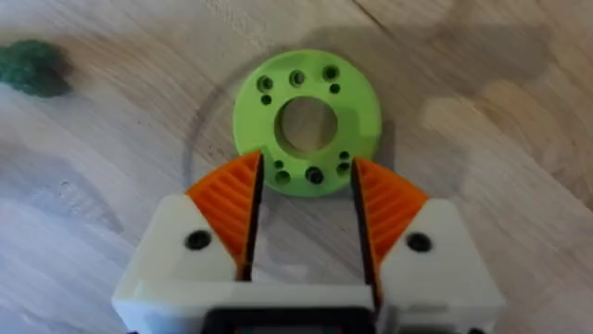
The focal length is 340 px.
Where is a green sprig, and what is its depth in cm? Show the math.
Position in the image: (35, 67)
Endpoints: (35, 40), (35, 95)
Span in the image = 95 - 40 = 55 px
Actual span ≈ 3.4 cm
Distance from the camera = focal length * actual span / span in the image = 340 * 3.4 / 55 = 21.0 cm
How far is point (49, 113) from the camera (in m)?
0.238
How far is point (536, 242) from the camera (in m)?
0.238
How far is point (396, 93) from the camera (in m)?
0.220
